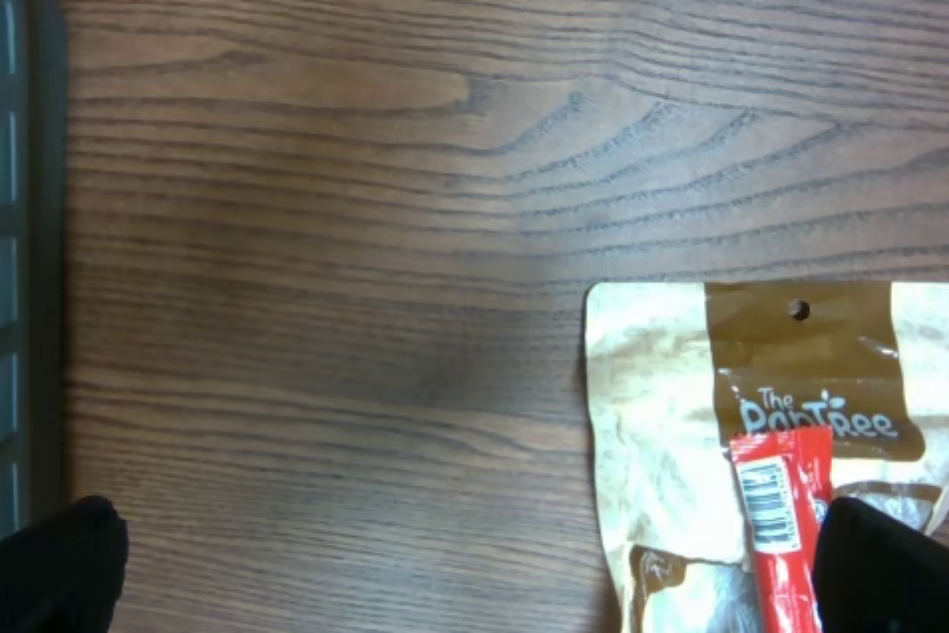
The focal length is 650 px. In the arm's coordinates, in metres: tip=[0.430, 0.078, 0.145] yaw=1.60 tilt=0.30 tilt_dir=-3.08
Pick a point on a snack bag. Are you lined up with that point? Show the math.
Snack bag: at (870, 361)
Where the gripper would land: (459, 331)
Error right in the image ≈ 0.152 m
Error up in the image ≈ -0.008 m
Image right, in the arm's axes = (cos(yaw), sin(yaw)) = (cos(1.60), sin(1.60)) = (-0.029, 1.000)
Image up, in the arm's axes = (-sin(yaw), cos(yaw)) = (-1.000, -0.029)
Move = error right × image right + error up × image up = 0.152 × (-0.029, 1.000) + (-0.008) × (-1.000, -0.029) = (0.004, 0.152) m
New position = tip + move = (0.430, 0.078) + (0.004, 0.152) = (0.434, 0.230) m
Length of the move = √(0.004² + 0.152²) = 0.152 m
Lined up (within 0.02 m)? 0.152 ≥ 0.02, so no
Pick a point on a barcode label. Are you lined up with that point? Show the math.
Barcode label: at (764, 476)
Where the gripper would land: (459, 331)
Error right in the image ≈ 0.106 m
Error up in the image ≈ -0.044 m
Image right, in the arm's axes = (cos(yaw), sin(yaw)) = (cos(1.60), sin(1.60)) = (-0.029, 1.000)
Image up, in the arm's axes = (-sin(yaw), cos(yaw)) = (-1.000, -0.029)
Move = error right × image right + error up × image up = 0.106 × (-0.029, 1.000) + (-0.044) × (-1.000, -0.029) = (0.041, 0.107) m
New position = tip + move = (0.430, 0.078) + (0.041, 0.107) = (0.471, 0.185) m
Length of the move = √(0.041² + 0.107²) = 0.115 m
Lined up (within 0.02 m)? 0.115 ≥ 0.02, so no
